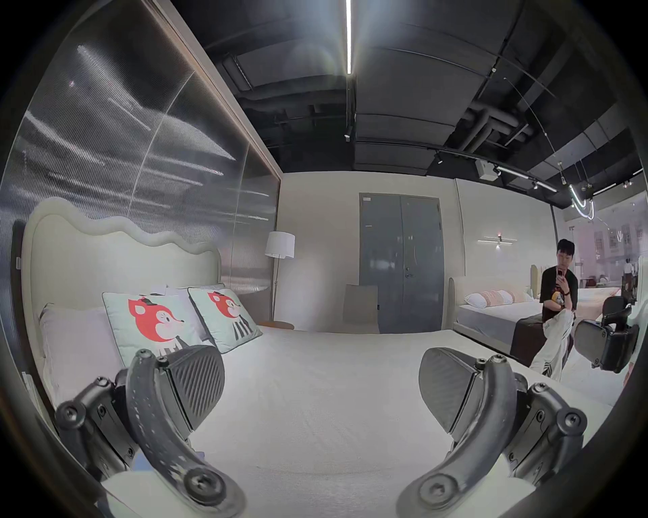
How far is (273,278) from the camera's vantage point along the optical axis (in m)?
3.009

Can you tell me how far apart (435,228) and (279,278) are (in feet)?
8.952

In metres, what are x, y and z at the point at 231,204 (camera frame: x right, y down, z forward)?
(-0.970, -0.567, 1.789)

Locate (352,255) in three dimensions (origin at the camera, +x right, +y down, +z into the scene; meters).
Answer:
(0.428, -0.047, 2.956)

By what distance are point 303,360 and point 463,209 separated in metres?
3.552

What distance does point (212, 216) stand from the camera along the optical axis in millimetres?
1494

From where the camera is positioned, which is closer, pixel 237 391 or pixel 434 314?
pixel 237 391

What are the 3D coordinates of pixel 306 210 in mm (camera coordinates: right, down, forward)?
(-299, -807, 3115)

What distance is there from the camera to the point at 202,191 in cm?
132.8

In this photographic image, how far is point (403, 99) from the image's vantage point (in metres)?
1.470

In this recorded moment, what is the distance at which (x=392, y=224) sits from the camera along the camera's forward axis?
294.8 cm

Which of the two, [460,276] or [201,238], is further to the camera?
[460,276]

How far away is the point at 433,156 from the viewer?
2384mm

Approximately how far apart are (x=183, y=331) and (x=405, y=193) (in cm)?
338.4

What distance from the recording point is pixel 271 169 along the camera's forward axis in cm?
281.2

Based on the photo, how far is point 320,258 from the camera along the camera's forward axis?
2993mm

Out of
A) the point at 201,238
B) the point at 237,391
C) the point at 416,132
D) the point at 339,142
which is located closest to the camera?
the point at 237,391

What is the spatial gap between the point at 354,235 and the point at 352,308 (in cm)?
132.9

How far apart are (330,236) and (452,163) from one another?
2.866 metres

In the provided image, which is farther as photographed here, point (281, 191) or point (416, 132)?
point (281, 191)

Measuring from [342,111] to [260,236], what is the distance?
2574mm

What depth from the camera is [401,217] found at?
2.944 meters

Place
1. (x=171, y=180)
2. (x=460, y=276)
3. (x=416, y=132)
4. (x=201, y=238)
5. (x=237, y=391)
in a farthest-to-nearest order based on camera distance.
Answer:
(x=460, y=276), (x=416, y=132), (x=201, y=238), (x=171, y=180), (x=237, y=391)
